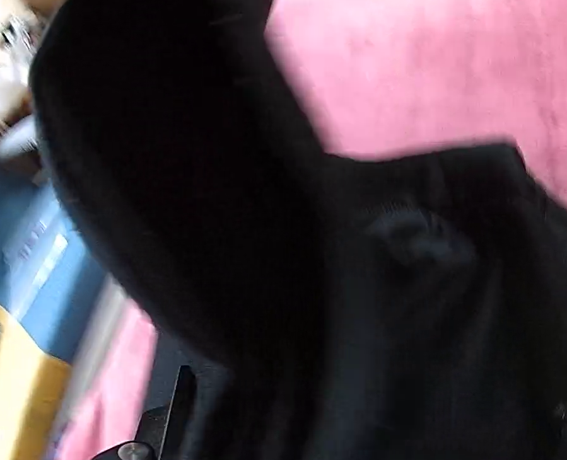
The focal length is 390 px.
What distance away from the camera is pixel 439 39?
9.77 inches

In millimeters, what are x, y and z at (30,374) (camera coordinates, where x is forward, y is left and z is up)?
(570, 464, -263)

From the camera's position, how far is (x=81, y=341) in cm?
63.3

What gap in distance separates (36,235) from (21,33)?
2.895ft

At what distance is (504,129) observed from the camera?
19.2cm

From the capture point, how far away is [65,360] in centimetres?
60.6

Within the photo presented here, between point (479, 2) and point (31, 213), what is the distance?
111.9cm

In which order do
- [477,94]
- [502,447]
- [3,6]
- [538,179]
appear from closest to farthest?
[502,447], [538,179], [477,94], [3,6]

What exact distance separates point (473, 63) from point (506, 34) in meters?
0.042

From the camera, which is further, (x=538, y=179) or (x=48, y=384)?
(x=48, y=384)

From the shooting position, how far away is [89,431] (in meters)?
0.271

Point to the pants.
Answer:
(287, 245)

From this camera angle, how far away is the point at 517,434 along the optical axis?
0.388 feet

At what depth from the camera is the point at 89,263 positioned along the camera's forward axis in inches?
25.38

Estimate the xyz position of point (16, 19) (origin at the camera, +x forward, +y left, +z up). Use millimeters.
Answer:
(1074, 974, 869)

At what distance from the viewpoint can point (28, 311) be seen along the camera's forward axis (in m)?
0.677

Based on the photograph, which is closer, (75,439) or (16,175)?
(75,439)
